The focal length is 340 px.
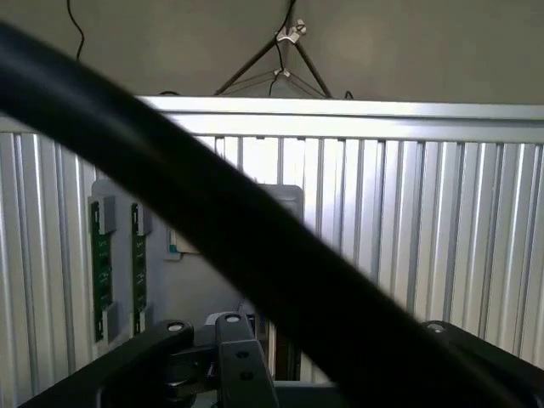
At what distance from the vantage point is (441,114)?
0.332 metres

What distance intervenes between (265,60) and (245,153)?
0.864 m

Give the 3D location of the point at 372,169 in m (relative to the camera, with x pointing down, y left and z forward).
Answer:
(-0.038, -0.102, 0.337)

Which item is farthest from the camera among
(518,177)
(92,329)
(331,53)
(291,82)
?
(331,53)

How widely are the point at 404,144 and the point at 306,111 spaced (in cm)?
10.4

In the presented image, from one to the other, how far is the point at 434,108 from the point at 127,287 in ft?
1.168

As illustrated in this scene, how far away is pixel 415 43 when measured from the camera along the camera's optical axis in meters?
1.181

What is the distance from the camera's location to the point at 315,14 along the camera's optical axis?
116.3 cm

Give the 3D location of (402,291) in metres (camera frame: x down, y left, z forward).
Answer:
(0.088, -0.138, 0.351)

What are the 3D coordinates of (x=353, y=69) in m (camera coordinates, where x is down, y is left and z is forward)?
(-0.489, -0.288, 1.176)

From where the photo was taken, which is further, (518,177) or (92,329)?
(518,177)

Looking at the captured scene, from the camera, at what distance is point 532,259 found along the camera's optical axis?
13.75 inches

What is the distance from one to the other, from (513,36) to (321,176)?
1.315 m

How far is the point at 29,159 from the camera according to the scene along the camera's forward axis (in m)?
0.328

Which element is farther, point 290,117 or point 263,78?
point 263,78

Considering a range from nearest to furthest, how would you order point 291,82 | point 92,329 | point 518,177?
point 92,329 → point 518,177 → point 291,82

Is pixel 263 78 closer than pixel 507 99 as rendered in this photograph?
Yes

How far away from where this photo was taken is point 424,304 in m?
0.353

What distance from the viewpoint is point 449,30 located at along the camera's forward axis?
1.182 meters

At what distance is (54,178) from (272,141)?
0.220m

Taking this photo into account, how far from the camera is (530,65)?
1.189 m

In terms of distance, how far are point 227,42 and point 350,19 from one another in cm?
44.1

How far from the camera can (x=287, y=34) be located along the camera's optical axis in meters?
0.768
